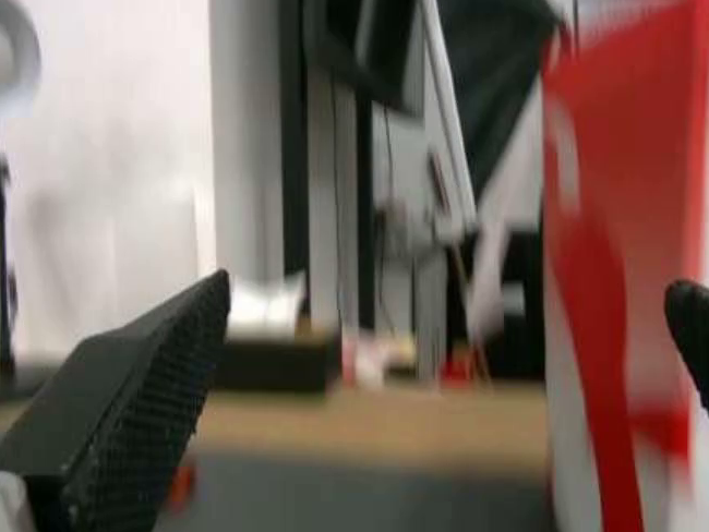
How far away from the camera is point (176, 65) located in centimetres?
90.3

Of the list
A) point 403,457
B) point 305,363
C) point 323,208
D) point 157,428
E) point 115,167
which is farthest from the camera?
point 323,208

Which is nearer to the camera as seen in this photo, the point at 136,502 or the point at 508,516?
the point at 136,502

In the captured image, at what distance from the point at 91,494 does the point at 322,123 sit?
115.8cm

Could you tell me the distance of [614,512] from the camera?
0.27 metres

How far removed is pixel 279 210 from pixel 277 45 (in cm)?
25.0

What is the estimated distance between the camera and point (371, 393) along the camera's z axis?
31.93 inches

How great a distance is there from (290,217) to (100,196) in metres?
0.33

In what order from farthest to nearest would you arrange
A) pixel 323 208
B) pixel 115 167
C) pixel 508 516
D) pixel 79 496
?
pixel 323 208 → pixel 115 167 → pixel 508 516 → pixel 79 496

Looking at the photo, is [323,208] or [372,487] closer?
[372,487]

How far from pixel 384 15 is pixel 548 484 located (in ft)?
3.09

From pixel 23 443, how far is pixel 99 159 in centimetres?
98.6

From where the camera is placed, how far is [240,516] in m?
0.51

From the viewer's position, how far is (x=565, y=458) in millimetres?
350

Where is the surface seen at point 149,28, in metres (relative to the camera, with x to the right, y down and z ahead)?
(-0.341, -0.299, 0.912)

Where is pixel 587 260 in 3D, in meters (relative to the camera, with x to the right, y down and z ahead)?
(0.129, -0.002, 0.280)

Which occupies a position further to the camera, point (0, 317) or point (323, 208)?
point (323, 208)

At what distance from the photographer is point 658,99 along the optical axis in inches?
7.88

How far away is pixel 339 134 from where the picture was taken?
1.31m

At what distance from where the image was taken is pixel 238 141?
0.96 metres

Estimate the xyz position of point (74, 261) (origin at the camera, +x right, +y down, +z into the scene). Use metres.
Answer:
(-0.505, -0.007, 1.000)

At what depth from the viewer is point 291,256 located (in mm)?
1009

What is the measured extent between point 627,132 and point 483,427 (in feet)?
1.64
